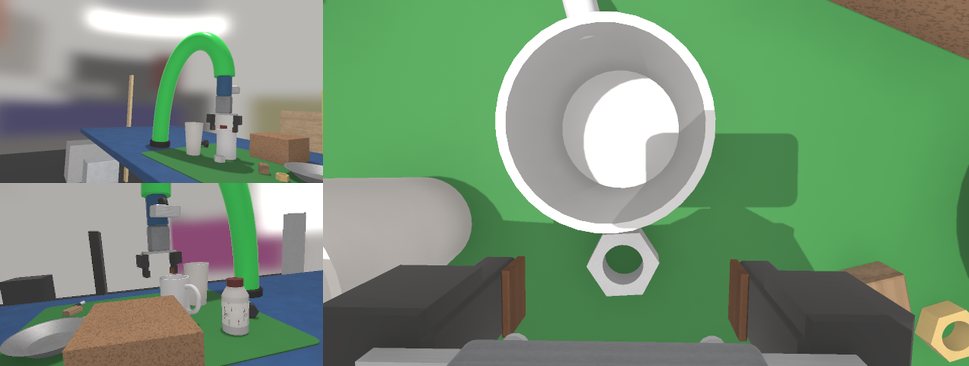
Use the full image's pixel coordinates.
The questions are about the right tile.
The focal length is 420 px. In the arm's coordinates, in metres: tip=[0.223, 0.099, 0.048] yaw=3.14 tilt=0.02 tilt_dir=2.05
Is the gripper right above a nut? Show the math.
Nut: at (618, 279)
Where the gripper would land: (632, 224)
Error right in the picture ≈ -0.007 m
Error up in the picture ≈ -0.028 m
Picture right, in the arm's axes = (cos(yaw), sin(yaw)) = (cos(3.14), sin(3.14)) = (-1.000, 0.002)
Picture up, in the arm's axes = (-sin(yaw), cos(yaw)) = (-0.002, -1.000)
Move = error right · picture right + error up · picture up = -0.007 · (-1.000, 0.002) + (-0.028) · (-0.002, -1.000) = (0.007, 0.028) m
Goal = tip + move = (0.223, 0.099) + (0.007, 0.028) = (0.230, 0.127) m
Length of the move = √(0.007² + 0.028²) = 0.029 m
Lined up (within 0.02 m)? 0.029 ≥ 0.02, so no
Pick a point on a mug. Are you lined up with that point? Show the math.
Mug: at (605, 120)
Where the gripper would land: (632, 224)
Error right in the picture ≈ -0.015 m
Error up in the picture ≈ 0.055 m
Picture right, in the arm's axes = (cos(yaw), sin(yaw)) = (cos(3.14), sin(3.14)) = (-1.000, 0.002)
Picture up, in the arm's axes = (-sin(yaw), cos(yaw)) = (-0.002, -1.000)
Move = error right · picture right + error up · picture up = -0.015 · (-1.000, 0.002) + 0.055 · (-0.002, -1.000) = (0.015, -0.055) m
Goal = tip + move = (0.223, 0.099) + (0.015, -0.055) = (0.238, 0.044) m
Length of the move = √(0.015² + (-0.055)²) = 0.057 m
Lined up (within 0.02 m)? 0.057 ≥ 0.02, so no
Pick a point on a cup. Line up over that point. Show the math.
Cup: at (387, 227)
Where the gripper would land: (632, 224)
Error right in the picture ≈ -0.084 m
Error up in the picture ≈ 0.015 m
Picture right, in the arm's axes = (cos(yaw), sin(yaw)) = (cos(3.14), sin(3.14)) = (-1.000, 0.002)
Picture up, in the arm's axes = (-sin(yaw), cos(yaw)) = (-0.002, -1.000)
Move = error right · picture right + error up · picture up = -0.084 · (-1.000, 0.002) + 0.015 · (-0.002, -1.000) = (0.084, -0.015) m
Goal = tip + move = (0.223, 0.099) + (0.084, -0.015) = (0.307, 0.084) m
Length of the move = √(0.084² + (-0.015)²) = 0.085 m
Lined up to begin with (within 0.02 m)? 0.085 ≥ 0.02, so no
